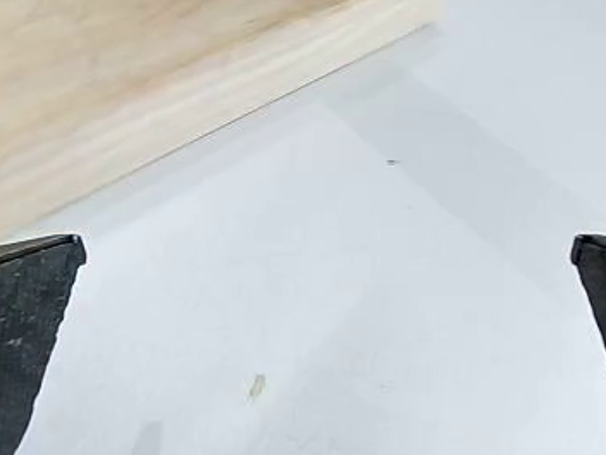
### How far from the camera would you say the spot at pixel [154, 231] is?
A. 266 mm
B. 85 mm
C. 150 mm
C.

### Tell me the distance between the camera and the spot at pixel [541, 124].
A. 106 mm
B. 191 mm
B.

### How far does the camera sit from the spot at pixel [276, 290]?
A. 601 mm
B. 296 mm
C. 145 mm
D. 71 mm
C.

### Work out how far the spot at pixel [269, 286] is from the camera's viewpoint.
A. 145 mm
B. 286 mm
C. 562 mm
A.

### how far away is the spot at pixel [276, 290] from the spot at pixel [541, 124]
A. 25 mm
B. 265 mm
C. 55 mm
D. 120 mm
D.

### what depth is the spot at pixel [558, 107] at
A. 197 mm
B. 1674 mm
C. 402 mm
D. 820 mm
A.

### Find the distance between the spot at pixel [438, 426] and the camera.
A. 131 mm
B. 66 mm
A.

